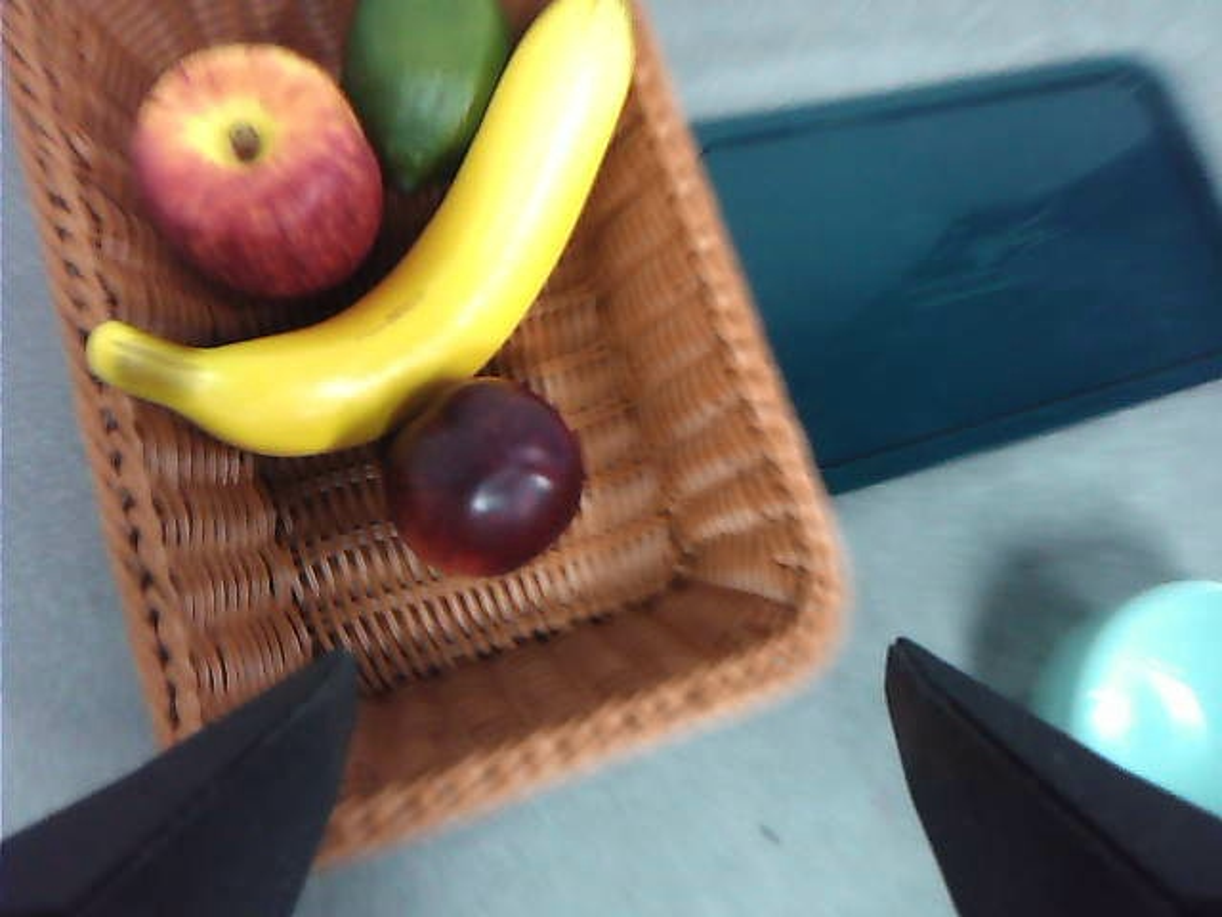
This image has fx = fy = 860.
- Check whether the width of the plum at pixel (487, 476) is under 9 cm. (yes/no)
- Yes.
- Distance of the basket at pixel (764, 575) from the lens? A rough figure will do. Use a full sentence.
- In this image, the depth of the basket at pixel (764, 575) is roughly 28 cm.
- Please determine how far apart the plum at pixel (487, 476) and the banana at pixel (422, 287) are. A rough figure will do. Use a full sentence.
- As the crow flies, the plum at pixel (487, 476) to the banana at pixel (422, 287) is 7 cm.
